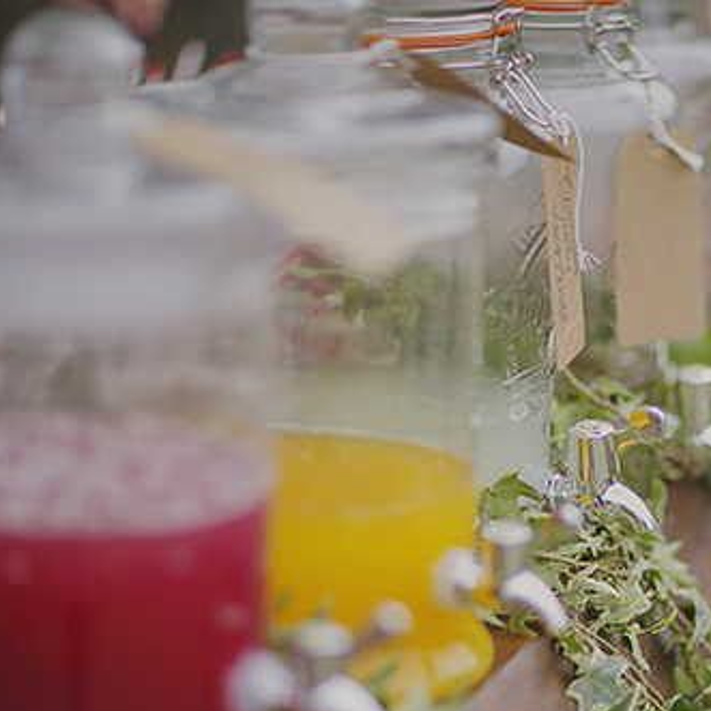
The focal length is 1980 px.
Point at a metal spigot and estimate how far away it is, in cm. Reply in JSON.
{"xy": [316, 679], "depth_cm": 64.8}
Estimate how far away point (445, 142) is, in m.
0.660
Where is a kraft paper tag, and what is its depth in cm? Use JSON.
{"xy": [286, 194], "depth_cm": 61.8}
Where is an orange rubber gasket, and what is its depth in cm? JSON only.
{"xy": [441, 39], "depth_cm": 80.3}
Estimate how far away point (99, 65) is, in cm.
62.8
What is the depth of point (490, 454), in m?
0.832
